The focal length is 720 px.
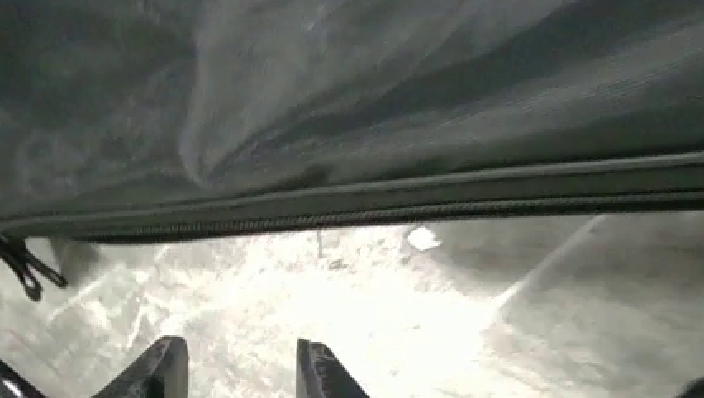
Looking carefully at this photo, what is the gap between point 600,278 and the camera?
7.34 inches

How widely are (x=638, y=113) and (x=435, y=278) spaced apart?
0.273 feet

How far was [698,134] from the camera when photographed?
0.428 feet

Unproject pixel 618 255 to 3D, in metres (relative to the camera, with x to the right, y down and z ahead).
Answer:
(0.065, 0.014, 0.185)

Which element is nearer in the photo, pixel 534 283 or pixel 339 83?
pixel 339 83

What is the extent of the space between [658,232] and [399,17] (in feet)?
0.268

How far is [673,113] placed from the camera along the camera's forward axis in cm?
13.2

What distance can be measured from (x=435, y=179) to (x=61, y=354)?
0.616ft

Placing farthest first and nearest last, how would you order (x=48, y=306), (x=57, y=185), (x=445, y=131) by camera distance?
(x=48, y=306) → (x=57, y=185) → (x=445, y=131)

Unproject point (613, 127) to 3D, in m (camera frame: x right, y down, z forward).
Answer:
(0.047, -0.012, 0.137)

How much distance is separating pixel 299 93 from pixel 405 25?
0.029 metres

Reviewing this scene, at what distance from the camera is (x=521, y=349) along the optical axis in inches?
7.71

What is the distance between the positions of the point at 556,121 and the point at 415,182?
3.0 cm

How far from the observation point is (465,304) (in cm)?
20.1

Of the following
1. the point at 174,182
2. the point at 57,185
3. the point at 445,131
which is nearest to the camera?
the point at 445,131

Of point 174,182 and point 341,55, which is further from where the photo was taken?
point 174,182

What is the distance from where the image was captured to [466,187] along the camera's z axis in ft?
0.495

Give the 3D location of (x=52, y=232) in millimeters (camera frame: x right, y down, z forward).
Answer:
(-101, 11, 231)

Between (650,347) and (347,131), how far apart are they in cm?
9.3

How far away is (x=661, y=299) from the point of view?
0.595 ft

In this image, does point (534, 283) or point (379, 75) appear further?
point (534, 283)

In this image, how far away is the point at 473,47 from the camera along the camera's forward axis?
0.496ft

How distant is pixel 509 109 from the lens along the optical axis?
0.478ft
